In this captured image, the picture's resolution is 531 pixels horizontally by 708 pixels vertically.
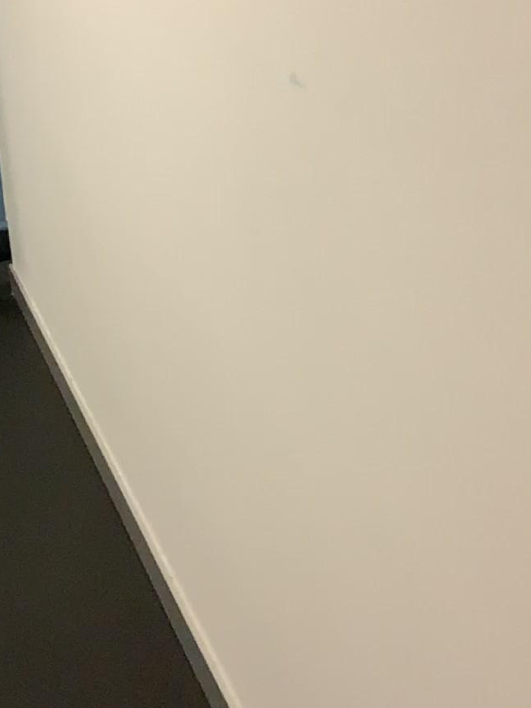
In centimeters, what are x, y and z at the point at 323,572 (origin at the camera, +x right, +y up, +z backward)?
(6, -24, -146)

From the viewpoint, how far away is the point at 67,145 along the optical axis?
230 centimetres

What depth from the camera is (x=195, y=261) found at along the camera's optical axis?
1.68 meters

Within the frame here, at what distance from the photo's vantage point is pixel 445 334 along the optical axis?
3.45 ft

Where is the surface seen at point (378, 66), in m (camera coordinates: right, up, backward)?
(0.09, 0.24, -1.06)

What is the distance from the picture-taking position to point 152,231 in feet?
6.10

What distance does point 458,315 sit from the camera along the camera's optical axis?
3.37ft

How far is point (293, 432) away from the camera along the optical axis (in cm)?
146

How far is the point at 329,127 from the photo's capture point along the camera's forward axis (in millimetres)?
1184

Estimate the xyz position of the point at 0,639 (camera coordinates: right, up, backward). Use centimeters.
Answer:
(-44, -47, -215)

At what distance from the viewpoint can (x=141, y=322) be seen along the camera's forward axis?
2024 millimetres

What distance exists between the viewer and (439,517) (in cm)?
113
